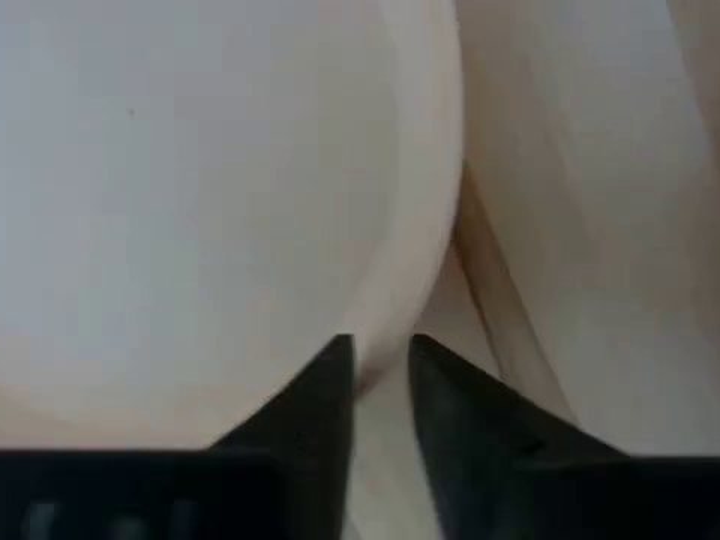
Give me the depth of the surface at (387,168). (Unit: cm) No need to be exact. roughly 10 cm
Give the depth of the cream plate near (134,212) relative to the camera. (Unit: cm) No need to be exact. roughly 12 cm
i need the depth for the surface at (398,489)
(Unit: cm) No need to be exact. roughly 13 cm
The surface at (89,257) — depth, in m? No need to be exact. roughly 0.12 m
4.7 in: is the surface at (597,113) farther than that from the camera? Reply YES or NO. NO
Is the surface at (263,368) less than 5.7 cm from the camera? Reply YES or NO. NO
